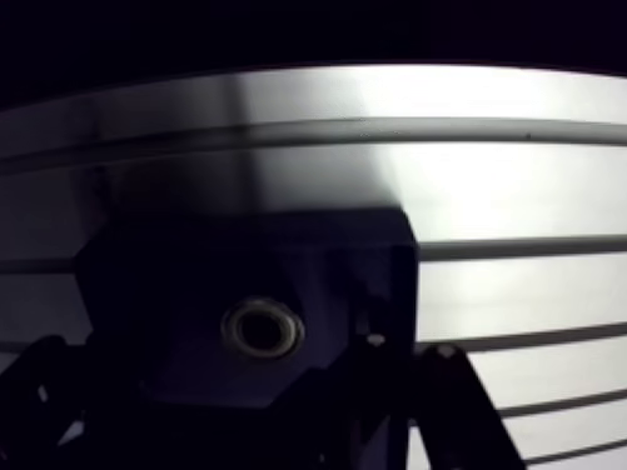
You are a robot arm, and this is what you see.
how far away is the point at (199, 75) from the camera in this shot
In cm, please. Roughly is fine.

16 cm

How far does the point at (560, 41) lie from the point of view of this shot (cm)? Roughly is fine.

15 cm

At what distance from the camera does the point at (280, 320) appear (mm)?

184 mm

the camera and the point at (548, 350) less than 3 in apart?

no

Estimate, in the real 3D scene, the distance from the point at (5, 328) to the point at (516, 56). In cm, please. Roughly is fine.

27 cm

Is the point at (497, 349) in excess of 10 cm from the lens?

yes

